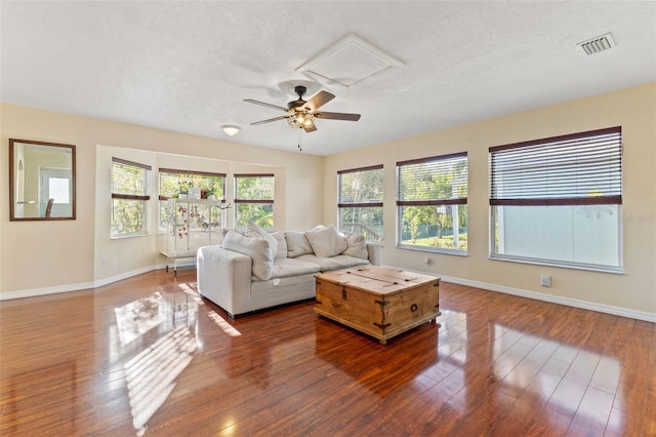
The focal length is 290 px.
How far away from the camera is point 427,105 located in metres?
3.65

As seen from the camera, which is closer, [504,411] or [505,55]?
[504,411]

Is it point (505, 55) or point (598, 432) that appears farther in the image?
point (505, 55)

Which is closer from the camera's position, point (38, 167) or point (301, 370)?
point (301, 370)

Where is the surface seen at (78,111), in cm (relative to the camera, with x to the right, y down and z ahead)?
(-333, -143, 384)

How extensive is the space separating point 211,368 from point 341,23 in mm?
2648

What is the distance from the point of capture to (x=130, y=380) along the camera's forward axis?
6.40 feet

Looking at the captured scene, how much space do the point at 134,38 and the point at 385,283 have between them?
9.71 feet

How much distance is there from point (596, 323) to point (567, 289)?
0.66 meters

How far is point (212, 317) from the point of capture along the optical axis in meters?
3.12

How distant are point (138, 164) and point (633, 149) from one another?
7083mm

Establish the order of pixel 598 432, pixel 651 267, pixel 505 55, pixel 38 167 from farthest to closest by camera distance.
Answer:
pixel 38 167 > pixel 651 267 > pixel 505 55 > pixel 598 432

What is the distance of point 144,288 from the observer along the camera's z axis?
424 centimetres

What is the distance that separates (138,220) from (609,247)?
7.14 m

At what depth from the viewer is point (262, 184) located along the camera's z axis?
658 cm

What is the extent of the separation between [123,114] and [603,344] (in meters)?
5.93

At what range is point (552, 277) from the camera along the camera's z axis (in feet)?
12.0

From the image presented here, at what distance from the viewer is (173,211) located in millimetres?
5520

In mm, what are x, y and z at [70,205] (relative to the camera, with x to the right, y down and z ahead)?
(-3610, -179, 4039)

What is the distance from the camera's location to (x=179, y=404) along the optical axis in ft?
5.58

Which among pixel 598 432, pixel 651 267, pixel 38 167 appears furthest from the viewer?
pixel 38 167

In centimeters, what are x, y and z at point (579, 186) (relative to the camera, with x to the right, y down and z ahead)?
(306, -39, 350)

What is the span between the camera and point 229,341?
8.36 ft
